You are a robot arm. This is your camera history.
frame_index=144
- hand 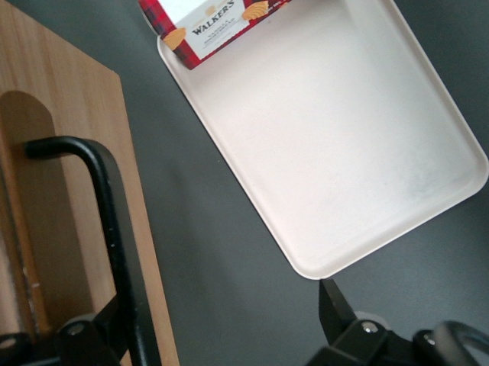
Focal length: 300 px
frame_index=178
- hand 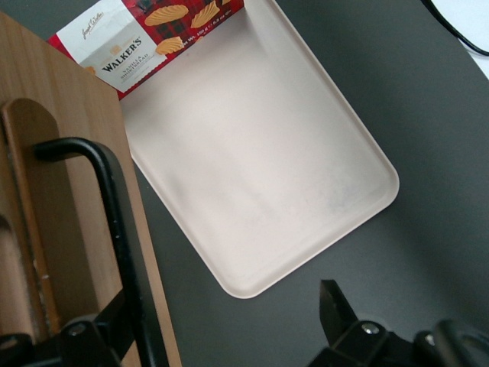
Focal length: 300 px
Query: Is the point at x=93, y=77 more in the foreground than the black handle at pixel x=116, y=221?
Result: no
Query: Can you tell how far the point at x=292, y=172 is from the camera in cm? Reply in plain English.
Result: Measured from the camera, the point at x=292, y=172 is 38.6cm away.
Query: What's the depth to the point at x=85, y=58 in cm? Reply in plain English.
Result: Looking through the camera, the point at x=85, y=58 is about 29.4cm away.
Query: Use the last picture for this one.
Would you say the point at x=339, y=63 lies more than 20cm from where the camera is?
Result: yes
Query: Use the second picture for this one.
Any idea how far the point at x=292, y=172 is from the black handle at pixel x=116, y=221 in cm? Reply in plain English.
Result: Straight-line distance, the point at x=292, y=172 to the black handle at pixel x=116, y=221: 28.9cm.
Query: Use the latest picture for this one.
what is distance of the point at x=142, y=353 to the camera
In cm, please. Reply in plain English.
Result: In camera coordinates, the point at x=142, y=353 has a depth of 11.7cm.
